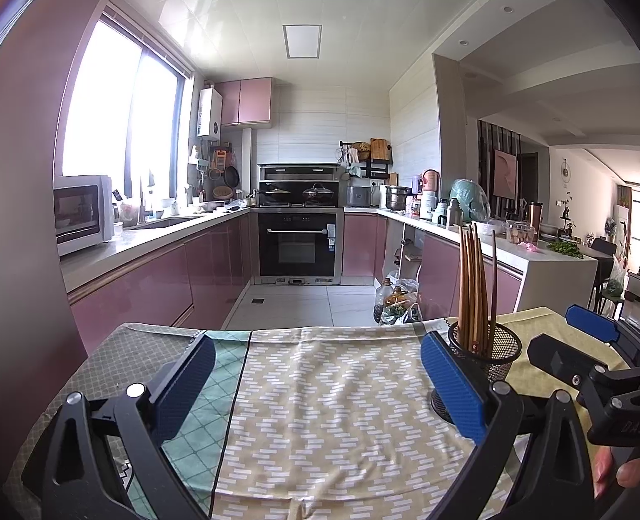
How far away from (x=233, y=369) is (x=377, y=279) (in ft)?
7.77

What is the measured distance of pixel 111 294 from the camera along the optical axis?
55.1cm

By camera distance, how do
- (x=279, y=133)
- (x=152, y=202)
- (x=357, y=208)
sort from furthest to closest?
1. (x=279, y=133)
2. (x=357, y=208)
3. (x=152, y=202)

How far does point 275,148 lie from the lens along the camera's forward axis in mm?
2795

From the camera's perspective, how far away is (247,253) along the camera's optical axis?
2.47m

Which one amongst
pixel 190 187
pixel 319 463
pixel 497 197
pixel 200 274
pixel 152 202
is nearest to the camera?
pixel 319 463

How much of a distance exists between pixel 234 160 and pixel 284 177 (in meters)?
0.65

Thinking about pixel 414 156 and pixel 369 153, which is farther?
pixel 369 153

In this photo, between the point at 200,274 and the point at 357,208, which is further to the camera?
the point at 357,208

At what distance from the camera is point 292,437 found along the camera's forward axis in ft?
0.71

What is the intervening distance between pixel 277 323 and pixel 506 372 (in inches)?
71.11

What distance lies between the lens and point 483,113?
2.62m

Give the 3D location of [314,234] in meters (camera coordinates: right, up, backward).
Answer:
(-0.053, 0.250, -2.519)

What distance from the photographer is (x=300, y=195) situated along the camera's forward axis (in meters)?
2.63

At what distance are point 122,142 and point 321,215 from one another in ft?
6.19

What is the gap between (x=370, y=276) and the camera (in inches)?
105.55

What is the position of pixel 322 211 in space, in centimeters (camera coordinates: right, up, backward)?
(2.1, 47.2, -245.8)

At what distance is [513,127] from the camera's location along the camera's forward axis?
2.73m

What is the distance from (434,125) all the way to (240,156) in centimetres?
214.6

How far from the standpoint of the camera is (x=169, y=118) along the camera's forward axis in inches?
72.48

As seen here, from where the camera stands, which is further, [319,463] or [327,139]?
[327,139]

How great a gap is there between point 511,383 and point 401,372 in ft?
0.57

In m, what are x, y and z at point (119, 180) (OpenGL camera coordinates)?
(-1.355, 0.540, -1.277)
